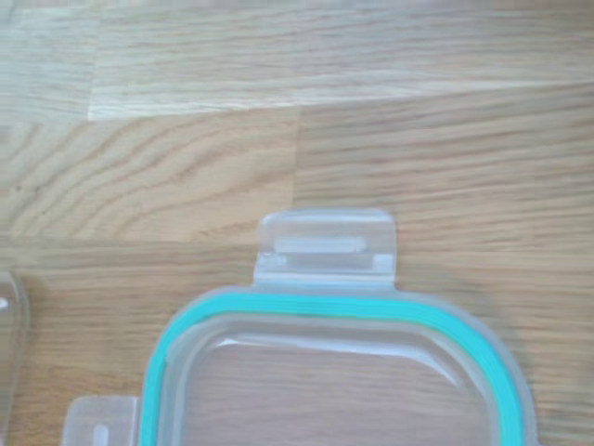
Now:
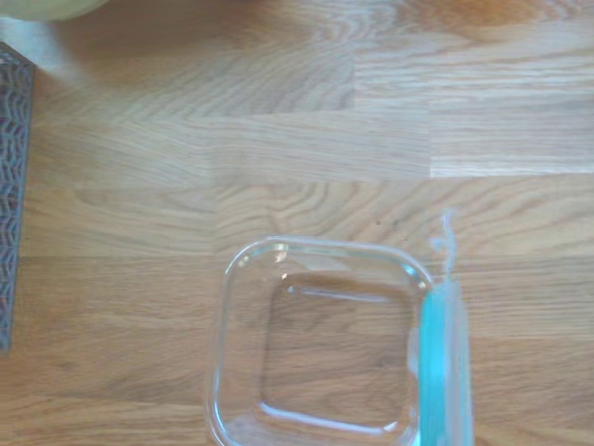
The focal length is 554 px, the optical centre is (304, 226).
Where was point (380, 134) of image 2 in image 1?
[41, 58]
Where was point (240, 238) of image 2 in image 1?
out of view
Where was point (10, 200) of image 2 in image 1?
out of view
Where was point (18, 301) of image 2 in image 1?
out of view
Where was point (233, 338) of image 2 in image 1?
out of view
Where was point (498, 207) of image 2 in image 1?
[162, 165]
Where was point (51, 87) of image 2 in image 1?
out of view
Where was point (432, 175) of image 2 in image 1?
[89, 115]
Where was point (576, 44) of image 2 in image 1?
out of view
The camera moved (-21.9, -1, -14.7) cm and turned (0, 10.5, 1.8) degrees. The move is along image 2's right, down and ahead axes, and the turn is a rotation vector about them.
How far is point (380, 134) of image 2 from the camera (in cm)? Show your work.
Same point in image 1: (41, 58)
Lens distortion: small
With the camera's turn undone = (41, 58) rotated by (0, -10.5, -1.8) degrees = (-103, 50)
Shift in x = -103 − 380 = -483 px
Pixels from centre = -103 − 304 = -407 px
Depth = (focal length × move right − pixels from centre × move ahead) / shift = (554 × (-21.9) − (-407) × (-14.7)) / (-483) = (-12132.6 − 5982.9) / (-483) = -18115.5 / (-483) = 37.5 cm
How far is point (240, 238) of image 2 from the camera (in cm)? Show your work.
Same point in image 1: out of view, so can't triangulate
Estimated depth ≈ 38.8 cm
